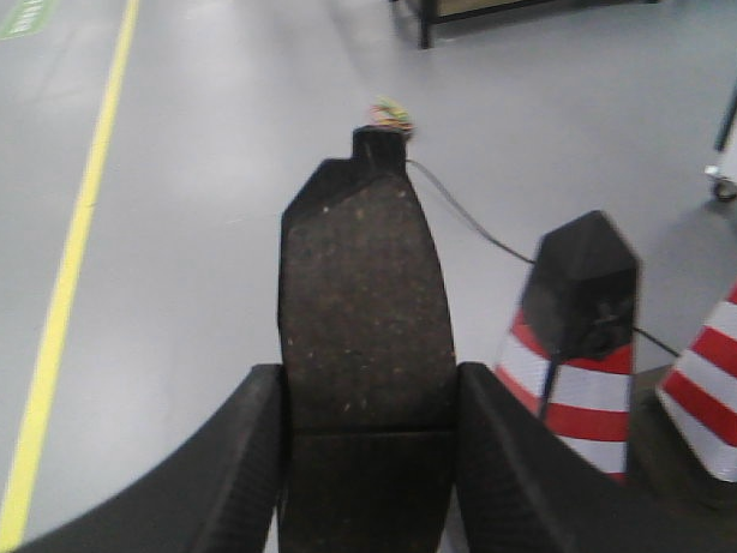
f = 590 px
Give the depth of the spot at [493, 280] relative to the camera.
1.564 m from the camera.
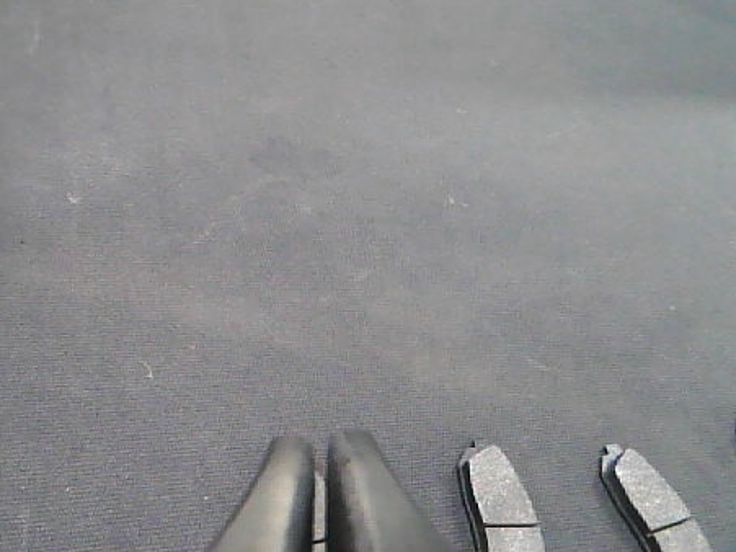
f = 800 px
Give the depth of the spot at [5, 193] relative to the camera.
0.490 m from the camera.
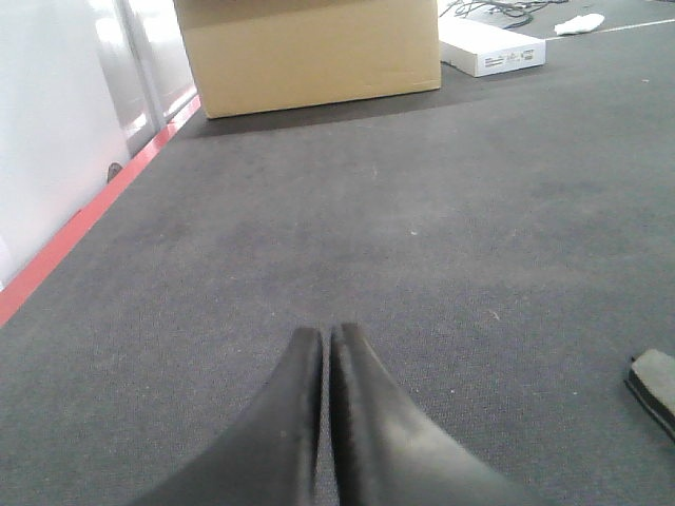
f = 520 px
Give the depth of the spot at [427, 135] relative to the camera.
0.745 m from the camera.
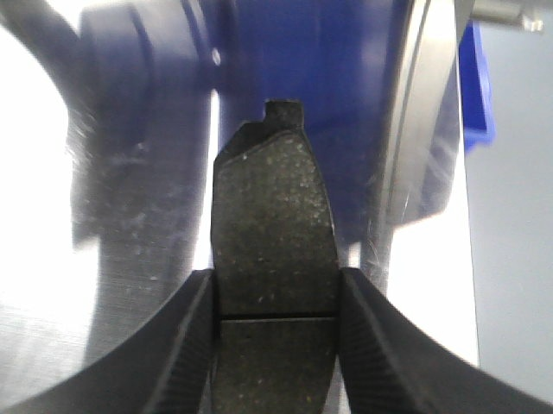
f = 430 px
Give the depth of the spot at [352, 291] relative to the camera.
0.109 m from the camera.
